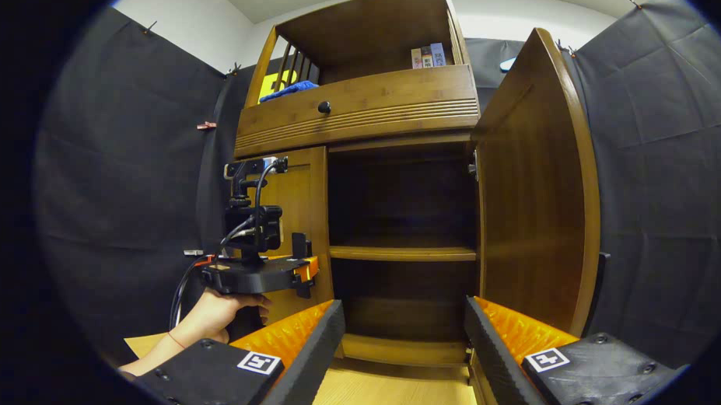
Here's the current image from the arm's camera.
Operator: Along the viewing direction, how far away is the spot at [213, 243]? Give it in inches. Tell me briefly.
Robot: 42.9 in or so.
Operator: Estimate the extra distance from the camera to the spot at [245, 29] compared with the spot at [469, 54]. Give it in inches. Tell me briefly.
Robot: Close to 25.1 in.
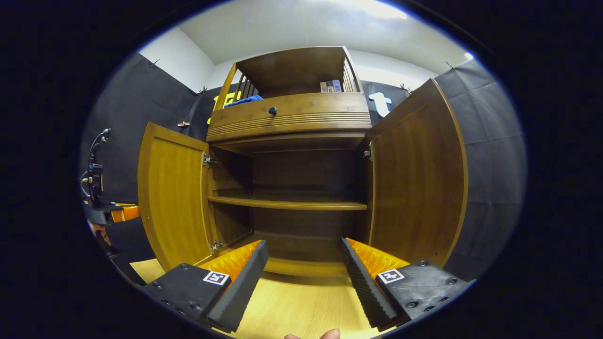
Operator: Along the viewing direction, how far away is the blue cloth at [242, 100]? Give it in inches. Tell me briefly.
Robot: 19.8 in or so.
Operator: Estimate the extra distance from the camera to the brown wooden shoe cabinet at [287, 122] compared with the spot at [404, 157]. Give it in inches. Tell me briefly.
Robot: Close to 8.1 in.
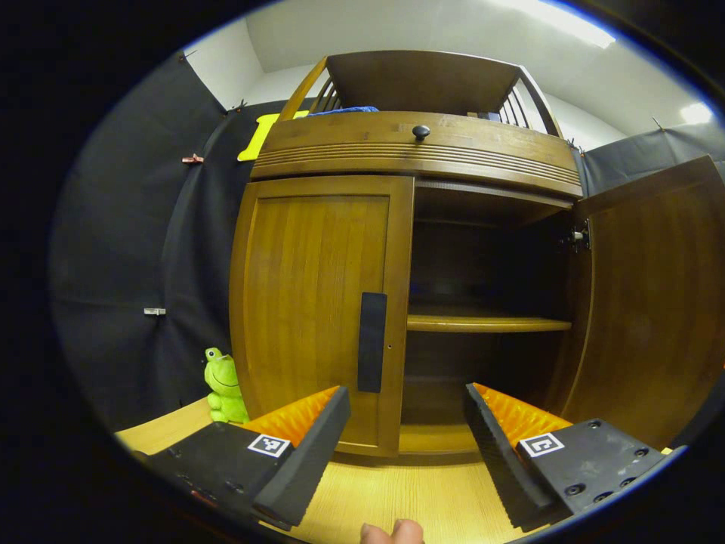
Operator: Along the viewing direction, how far away is the black upright handle at [371, 341]? Give it in inches. Tell me briefly.
Robot: 11.2 in or so.
Operator: Estimate the extra distance from the camera to the green toy frog at [222, 385] compared with the spot at [266, 272]. Give it in inches. Tell me briefly.
Robot: Close to 3.6 in.
